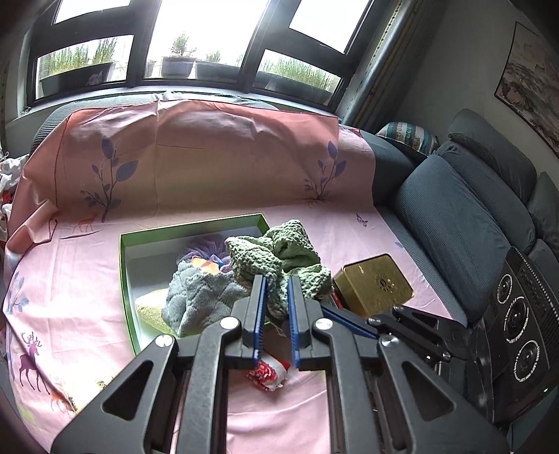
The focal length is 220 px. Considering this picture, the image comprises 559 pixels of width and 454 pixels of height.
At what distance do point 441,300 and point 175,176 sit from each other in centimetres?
88.8

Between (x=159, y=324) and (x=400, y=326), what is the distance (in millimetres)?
296

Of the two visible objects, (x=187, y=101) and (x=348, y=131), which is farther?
(x=348, y=131)

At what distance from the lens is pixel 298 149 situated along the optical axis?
56.3cm

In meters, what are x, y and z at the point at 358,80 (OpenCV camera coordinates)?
(0.495, -0.943, 1.057)

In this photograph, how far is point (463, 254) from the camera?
59.1 cm

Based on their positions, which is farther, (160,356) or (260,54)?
(260,54)

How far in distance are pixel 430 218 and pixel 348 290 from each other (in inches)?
26.99

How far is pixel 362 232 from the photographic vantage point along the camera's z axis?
2.048 ft

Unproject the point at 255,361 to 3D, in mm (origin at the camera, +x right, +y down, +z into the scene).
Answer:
(-9, 46, 64)

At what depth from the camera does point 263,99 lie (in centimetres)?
99.1

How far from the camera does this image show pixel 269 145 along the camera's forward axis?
0.519 meters

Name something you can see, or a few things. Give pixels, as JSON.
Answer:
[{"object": "green knitted cloth", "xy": [280, 258]}]

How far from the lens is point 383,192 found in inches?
32.26

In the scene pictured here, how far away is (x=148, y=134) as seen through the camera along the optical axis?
0.364 metres

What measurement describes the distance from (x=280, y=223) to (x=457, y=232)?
698 mm

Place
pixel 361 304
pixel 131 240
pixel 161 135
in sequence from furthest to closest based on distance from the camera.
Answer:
pixel 161 135 → pixel 131 240 → pixel 361 304

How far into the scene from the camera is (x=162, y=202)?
0.452 metres
